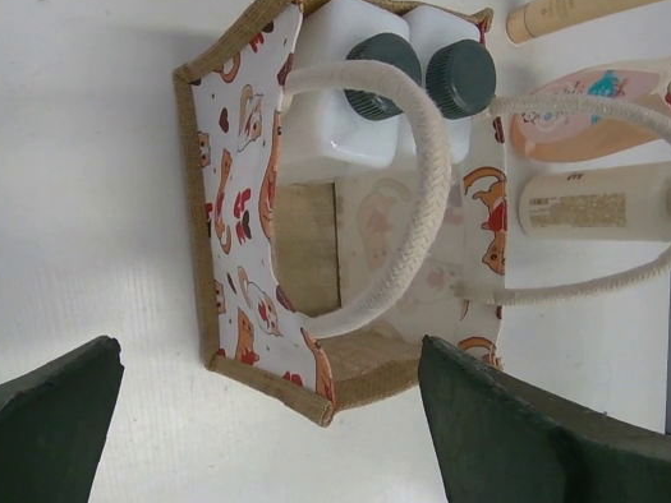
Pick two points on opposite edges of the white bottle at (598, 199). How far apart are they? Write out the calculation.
True size: about 6.3 cm
Endpoints: (598, 170), (598, 239)
Apparent size = 239 - 170 = 69 px
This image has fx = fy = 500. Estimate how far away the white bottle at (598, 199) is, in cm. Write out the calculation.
Distance from the camera = focal length * true size / apparent size = 500 * 6.3 / 69 = 45.7 cm
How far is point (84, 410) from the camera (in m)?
0.121
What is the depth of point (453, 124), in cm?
25.8
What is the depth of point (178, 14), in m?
0.349
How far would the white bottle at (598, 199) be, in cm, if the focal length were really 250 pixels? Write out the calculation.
Distance from the camera = focal length * true size / apparent size = 250 * 6.3 / 69 = 22.8 cm
